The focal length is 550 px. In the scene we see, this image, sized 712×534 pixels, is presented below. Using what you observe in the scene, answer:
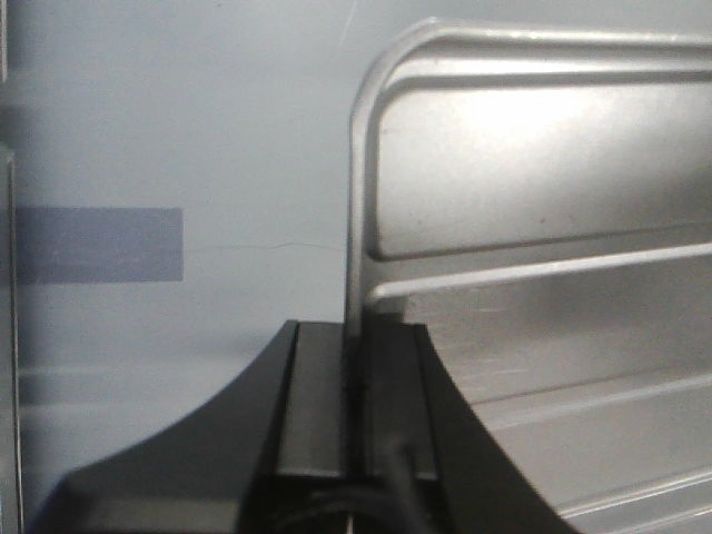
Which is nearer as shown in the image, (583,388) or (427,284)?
(427,284)

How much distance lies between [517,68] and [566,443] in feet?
0.410

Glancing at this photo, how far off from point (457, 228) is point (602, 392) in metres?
0.087

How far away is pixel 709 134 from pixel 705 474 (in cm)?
13.7

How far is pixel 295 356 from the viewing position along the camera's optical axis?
107mm

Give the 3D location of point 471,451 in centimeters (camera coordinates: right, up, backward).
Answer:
(1.8, -2.9, -7.7)

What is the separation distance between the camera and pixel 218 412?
0.081m

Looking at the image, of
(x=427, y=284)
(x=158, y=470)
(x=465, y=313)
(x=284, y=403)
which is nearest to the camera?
(x=158, y=470)

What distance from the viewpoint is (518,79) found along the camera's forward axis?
0.130 metres

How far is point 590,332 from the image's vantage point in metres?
0.177

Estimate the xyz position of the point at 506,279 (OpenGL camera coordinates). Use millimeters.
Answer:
(43, -10, -144)

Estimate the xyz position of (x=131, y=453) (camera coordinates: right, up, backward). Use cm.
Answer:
(-2.5, -2.5, -6.7)

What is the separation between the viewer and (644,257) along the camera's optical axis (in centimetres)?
15.3

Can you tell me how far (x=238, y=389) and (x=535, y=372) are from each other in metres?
0.119

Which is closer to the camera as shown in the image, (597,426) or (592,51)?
(592,51)

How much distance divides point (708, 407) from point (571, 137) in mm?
135

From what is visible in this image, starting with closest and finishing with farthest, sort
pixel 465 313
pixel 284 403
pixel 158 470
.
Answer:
pixel 158 470 < pixel 284 403 < pixel 465 313

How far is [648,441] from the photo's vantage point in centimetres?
19.3

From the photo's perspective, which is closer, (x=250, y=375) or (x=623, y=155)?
(x=250, y=375)

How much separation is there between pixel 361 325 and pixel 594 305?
0.324 feet

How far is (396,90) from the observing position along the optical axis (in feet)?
0.391

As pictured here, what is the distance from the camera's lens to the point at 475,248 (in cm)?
14.6

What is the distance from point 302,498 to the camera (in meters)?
0.077
